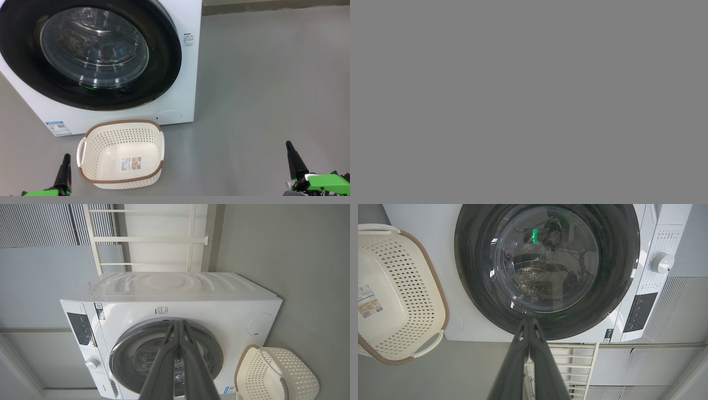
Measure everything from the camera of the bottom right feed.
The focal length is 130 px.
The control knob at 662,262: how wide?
5.1 centimetres
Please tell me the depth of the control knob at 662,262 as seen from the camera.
30.0 centimetres
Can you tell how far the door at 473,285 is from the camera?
37.5 centimetres
